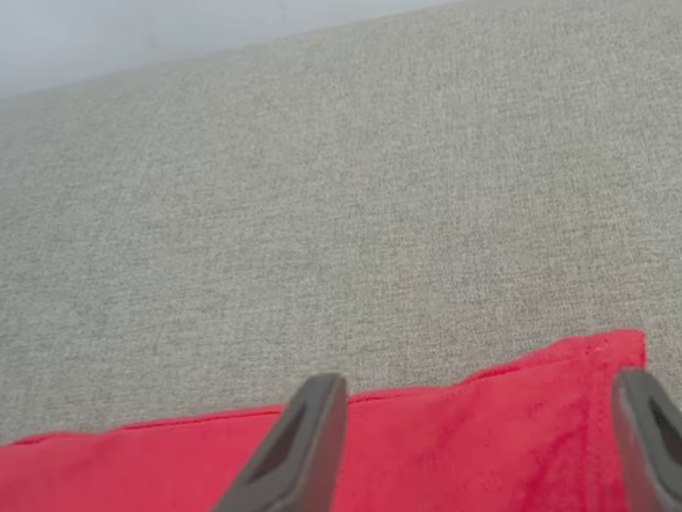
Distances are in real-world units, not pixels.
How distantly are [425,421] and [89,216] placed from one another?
0.592 ft

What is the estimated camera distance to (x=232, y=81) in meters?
0.349

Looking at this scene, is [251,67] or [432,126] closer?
[432,126]

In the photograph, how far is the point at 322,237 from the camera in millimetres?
255

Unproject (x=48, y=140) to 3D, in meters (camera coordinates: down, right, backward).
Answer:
(-0.051, -0.132, -0.358)

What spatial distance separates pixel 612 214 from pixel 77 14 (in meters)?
0.447

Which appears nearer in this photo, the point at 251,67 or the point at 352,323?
the point at 352,323

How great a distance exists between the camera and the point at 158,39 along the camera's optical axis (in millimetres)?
551

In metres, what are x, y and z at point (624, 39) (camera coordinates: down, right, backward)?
(-0.094, 0.121, -0.283)

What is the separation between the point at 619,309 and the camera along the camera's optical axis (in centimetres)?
19.5

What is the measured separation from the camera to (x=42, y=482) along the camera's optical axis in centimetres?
21.7

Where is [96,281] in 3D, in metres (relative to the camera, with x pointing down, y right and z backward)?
(0.011, -0.089, -0.277)

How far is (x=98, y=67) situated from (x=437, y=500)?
1.615 feet

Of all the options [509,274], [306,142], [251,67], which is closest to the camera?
[509,274]

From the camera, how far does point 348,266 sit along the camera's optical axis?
0.793 feet

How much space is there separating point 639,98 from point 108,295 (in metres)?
0.214

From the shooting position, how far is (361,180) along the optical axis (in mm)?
270

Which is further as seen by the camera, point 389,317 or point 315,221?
point 315,221

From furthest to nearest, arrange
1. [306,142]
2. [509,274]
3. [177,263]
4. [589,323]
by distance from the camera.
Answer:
[306,142] → [177,263] → [509,274] → [589,323]

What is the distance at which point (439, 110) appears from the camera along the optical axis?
0.937 feet

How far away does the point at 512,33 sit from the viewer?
1.020 feet

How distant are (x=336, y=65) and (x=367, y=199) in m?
0.099

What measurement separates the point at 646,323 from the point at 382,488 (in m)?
0.094
